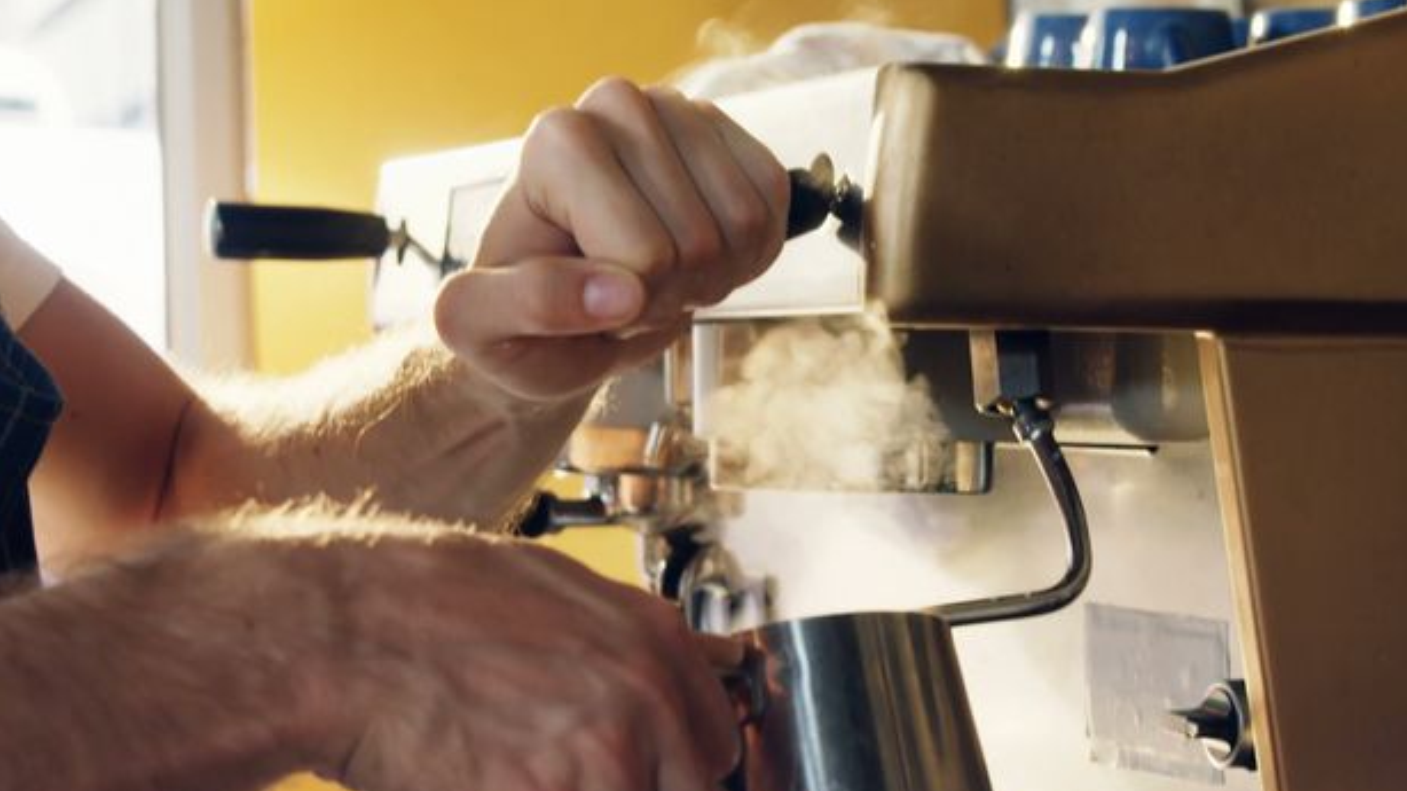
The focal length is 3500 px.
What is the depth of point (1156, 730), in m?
1.136
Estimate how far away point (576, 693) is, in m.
0.891
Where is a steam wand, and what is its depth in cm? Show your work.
Location: (1041, 441)
Edges: (1020, 333), (1039, 615)
Size in the image = sqrt((1039 - 1020)**2 + (615 - 333)**2) = 283 px
Physical size ~ 8.7 cm
Depth = focal length * physical size / size in the image = 3500 * 8.7 / 283 = 107.6 cm
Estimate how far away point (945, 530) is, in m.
1.247
